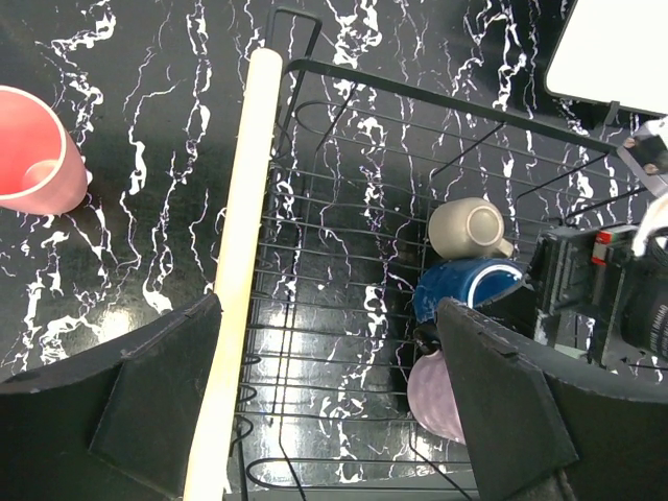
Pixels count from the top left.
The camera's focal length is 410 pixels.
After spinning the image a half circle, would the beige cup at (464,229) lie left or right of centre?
left

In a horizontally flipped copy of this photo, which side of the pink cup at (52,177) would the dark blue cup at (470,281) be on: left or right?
left

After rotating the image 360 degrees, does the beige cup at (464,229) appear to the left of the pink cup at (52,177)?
no

